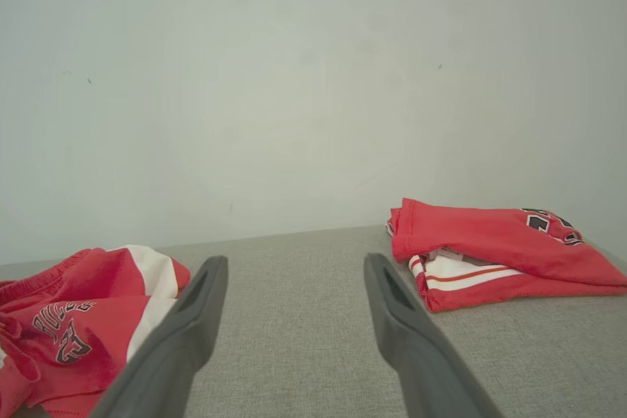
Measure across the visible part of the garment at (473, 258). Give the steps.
Physical size ≈ 20.8 cm
Edges: (392, 252), (619, 271)
Size in the image = sqrt((619 - 392)^2 + (271 - 252)^2) = 228 px
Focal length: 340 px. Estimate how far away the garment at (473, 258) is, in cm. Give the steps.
Depth = focal length * physical size / size in the image = 340 * 20.8 / 228 = 31.0 cm
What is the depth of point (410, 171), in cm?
60.6
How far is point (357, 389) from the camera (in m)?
0.24
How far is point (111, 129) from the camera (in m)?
0.58
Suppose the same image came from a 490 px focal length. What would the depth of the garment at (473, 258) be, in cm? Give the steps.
Depth = focal length * physical size / size in the image = 490 * 20.8 / 228 = 44.7 cm
